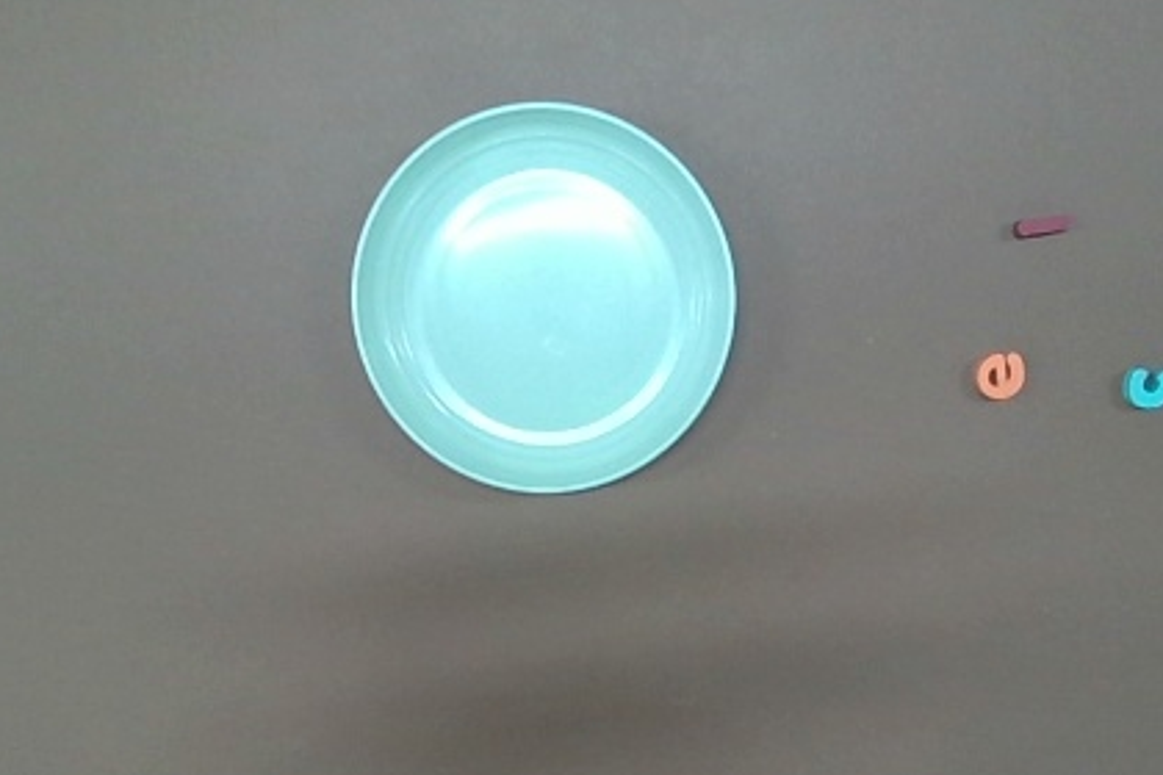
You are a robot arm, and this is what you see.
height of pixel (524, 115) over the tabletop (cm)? 1.9
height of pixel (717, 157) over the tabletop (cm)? 0.0
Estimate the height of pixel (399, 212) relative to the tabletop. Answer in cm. 1.8
